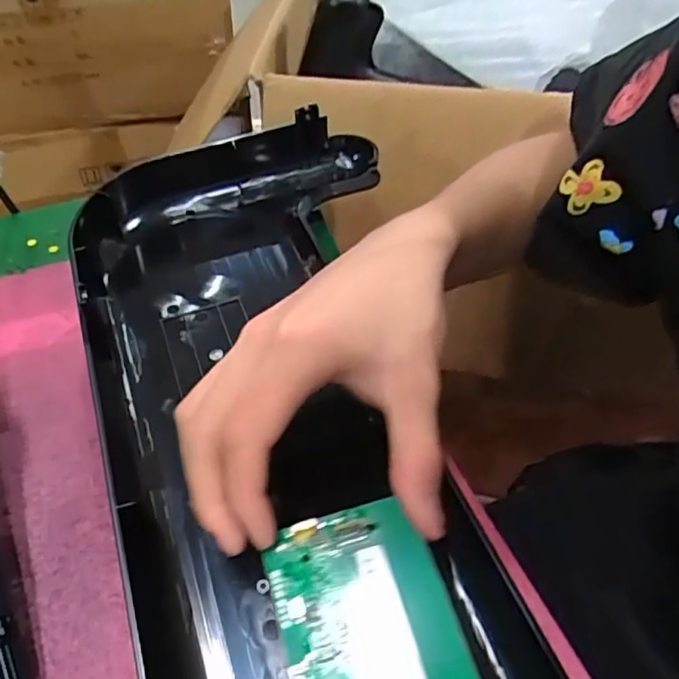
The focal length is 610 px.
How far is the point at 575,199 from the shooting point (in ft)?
1.11

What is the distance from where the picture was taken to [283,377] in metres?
0.22

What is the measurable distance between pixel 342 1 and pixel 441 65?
6.63 inches

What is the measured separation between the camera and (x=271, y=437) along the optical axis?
222mm

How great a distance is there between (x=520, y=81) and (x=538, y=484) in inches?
14.41

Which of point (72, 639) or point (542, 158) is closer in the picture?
point (72, 639)

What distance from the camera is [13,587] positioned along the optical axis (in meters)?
0.25

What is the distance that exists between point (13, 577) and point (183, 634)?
0.09 metres

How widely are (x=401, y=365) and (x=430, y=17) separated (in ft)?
1.77

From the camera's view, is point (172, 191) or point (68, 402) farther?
point (172, 191)

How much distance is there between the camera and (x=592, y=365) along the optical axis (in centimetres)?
59.9

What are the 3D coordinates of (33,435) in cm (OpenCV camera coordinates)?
(-16.5, 5.2, 30.1)

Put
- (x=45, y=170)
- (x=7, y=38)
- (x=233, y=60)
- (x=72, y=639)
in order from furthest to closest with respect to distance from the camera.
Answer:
(x=45, y=170), (x=7, y=38), (x=233, y=60), (x=72, y=639)

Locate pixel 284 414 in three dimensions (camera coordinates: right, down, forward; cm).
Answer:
(-2.2, 2.8, 22.2)

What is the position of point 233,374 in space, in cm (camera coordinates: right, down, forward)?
(-4.3, 1.4, 23.3)

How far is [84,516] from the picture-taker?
0.893ft

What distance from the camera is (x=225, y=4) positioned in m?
0.94

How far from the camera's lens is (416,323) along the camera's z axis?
252mm

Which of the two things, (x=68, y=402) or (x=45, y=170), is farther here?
(x=45, y=170)

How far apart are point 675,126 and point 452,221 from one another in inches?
4.20

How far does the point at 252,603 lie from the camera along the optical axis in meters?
0.24

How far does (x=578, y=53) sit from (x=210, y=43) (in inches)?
21.90

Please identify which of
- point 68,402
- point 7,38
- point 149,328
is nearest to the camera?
point 68,402
